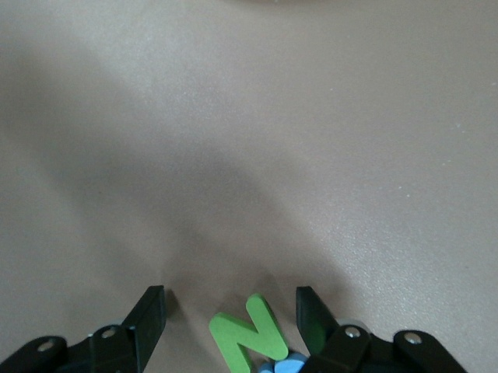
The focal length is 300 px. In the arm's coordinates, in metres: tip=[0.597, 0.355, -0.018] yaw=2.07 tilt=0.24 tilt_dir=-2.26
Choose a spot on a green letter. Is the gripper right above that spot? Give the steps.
Green letter: pixel (234, 334)
Where the gripper would land: (231, 297)
Error right in the image ≈ 0.004 m
Error up in the image ≈ -0.014 m
Image right, in the arm's axes = (cos(yaw), sin(yaw)) = (cos(2.07), sin(2.07)) = (-0.479, 0.878)
Image up, in the arm's axes = (-sin(yaw), cos(yaw)) = (-0.878, -0.479)
Move = error right * image right + error up * image up = 0.004 * (-0.479, 0.878) + (-0.014) * (-0.878, -0.479) = (0.010, 0.010) m
New position = tip + move = (0.597, 0.355) + (0.010, 0.010) = (0.607, 0.365) m
Length of the move = sqrt(0.010^2 + 0.010^2) = 0.014 m
Lined up (within 0.02 m)? 0.014 < 0.02, so yes
